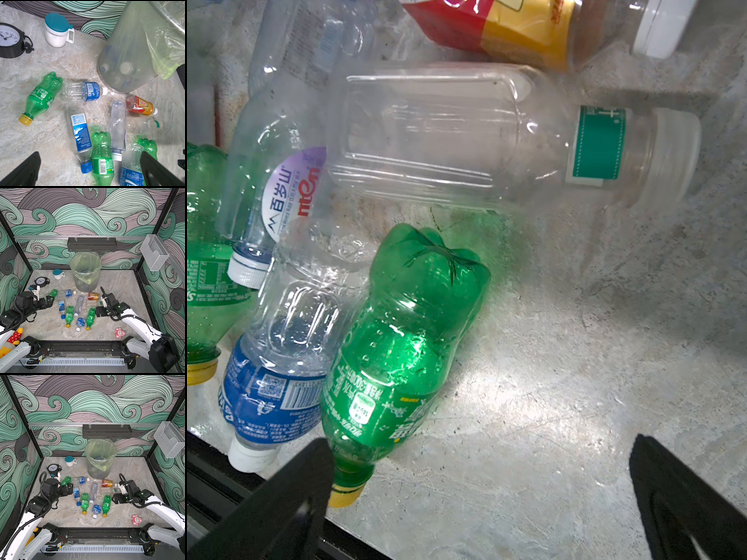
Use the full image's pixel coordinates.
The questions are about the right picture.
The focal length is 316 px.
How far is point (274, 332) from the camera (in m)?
0.167
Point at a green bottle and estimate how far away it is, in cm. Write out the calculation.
Pixel: (408, 349)
Edge pixels: (341, 348), (436, 395)
Apparent span = sqrt((436 - 341)^2 + (395 - 348)^2) = 106 px
Actual span: about 5.4 cm
Depth = focal length * actual span / apparent span = 316 * 5.4 / 106 = 16.1 cm
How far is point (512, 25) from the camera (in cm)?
13.8
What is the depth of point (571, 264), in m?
0.177
